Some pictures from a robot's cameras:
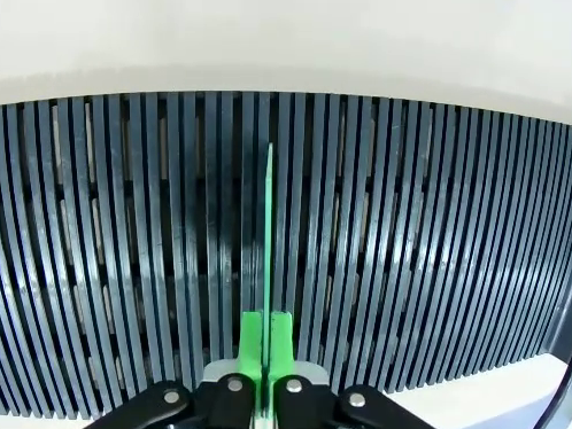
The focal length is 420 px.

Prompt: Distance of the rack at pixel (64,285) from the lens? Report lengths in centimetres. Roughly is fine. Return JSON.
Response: {"estimate_cm": 17}

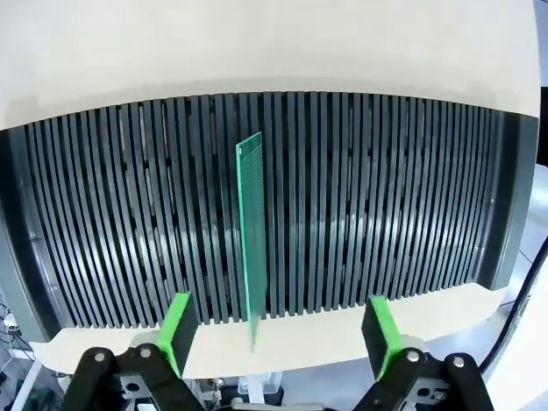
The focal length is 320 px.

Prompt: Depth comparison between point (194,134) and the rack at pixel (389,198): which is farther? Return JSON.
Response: {"estimate": "rack at pixel (389,198)"}

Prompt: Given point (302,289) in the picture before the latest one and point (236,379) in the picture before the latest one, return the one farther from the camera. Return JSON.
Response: {"estimate": "point (302,289) in the picture before the latest one"}

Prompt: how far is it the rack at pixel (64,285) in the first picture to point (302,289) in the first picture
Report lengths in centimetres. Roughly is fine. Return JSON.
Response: {"estimate_cm": 12}

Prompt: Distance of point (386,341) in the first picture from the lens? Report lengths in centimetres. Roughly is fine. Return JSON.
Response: {"estimate_cm": 23}

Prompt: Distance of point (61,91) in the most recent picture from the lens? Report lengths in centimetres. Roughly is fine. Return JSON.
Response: {"estimate_cm": 19}

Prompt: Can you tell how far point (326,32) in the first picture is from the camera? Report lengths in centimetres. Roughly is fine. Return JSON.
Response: {"estimate_cm": 19}

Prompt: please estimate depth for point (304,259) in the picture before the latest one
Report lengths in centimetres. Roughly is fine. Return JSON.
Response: {"estimate_cm": 20}

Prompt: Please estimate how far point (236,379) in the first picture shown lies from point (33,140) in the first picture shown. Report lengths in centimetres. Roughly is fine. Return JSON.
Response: {"estimate_cm": 13}

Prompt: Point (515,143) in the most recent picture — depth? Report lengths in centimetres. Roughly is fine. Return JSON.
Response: {"estimate_cm": 22}

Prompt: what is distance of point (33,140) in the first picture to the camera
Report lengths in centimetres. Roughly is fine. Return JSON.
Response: {"estimate_cm": 15}

